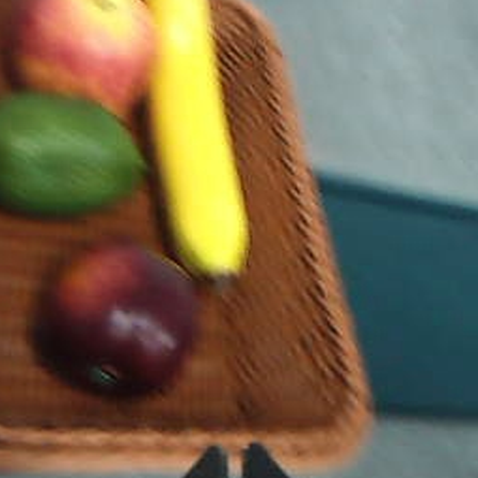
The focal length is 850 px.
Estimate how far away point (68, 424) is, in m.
0.36
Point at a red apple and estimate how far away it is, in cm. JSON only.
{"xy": [81, 34], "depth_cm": 39.6}
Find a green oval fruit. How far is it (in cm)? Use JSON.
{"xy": [55, 153], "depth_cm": 36.9}
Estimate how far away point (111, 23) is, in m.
0.40
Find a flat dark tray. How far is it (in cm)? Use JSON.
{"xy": [477, 311], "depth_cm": 52.7}
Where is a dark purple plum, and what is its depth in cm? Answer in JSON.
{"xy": [119, 315], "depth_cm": 33.7}
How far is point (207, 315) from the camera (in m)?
0.42
